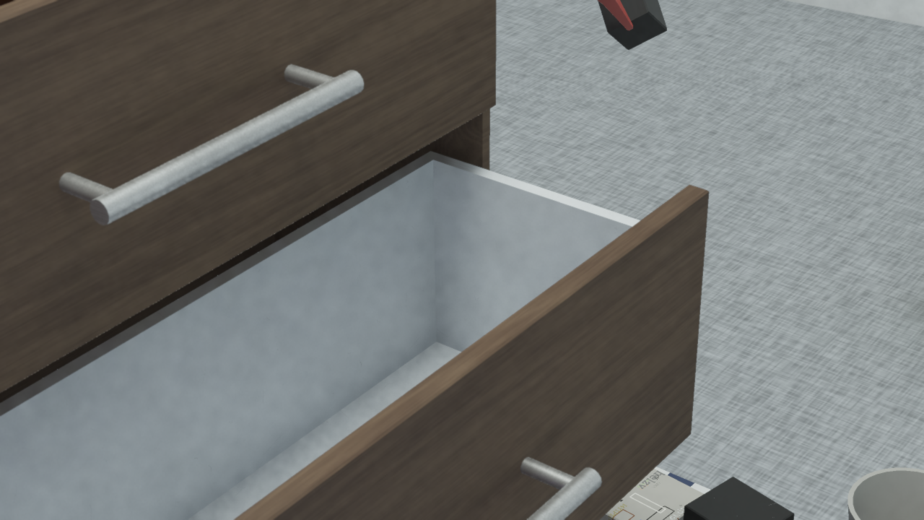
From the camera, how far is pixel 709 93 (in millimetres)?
3774

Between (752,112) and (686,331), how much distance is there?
2.871 meters

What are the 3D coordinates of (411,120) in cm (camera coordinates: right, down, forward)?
(-2.6, -7.1, 86.0)

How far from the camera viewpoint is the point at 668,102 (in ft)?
12.245

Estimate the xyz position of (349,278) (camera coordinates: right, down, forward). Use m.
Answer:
(-0.061, 0.010, 0.921)

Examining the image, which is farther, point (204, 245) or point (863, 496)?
point (863, 496)

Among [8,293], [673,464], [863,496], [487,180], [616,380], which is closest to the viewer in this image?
[8,293]

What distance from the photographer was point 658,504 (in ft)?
3.642

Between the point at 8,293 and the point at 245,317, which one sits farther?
the point at 245,317

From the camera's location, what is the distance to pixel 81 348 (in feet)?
3.194

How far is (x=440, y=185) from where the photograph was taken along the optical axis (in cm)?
95.7

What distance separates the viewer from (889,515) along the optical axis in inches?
41.79

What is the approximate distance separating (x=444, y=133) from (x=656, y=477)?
35.5 cm

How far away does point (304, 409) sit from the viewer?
3.029ft

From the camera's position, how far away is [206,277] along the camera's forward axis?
104.4cm

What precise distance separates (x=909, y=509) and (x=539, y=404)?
38.5cm

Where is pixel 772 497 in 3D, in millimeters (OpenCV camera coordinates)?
(463, 354, 2518)

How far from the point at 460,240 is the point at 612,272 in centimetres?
18.4

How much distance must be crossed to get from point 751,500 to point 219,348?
14.71 inches

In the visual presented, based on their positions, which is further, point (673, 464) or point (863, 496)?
point (673, 464)

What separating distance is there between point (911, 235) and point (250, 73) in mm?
2635

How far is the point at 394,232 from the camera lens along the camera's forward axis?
94.3 centimetres

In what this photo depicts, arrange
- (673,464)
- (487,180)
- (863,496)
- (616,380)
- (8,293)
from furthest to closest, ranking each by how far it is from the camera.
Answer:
1. (673,464)
2. (863,496)
3. (487,180)
4. (616,380)
5. (8,293)
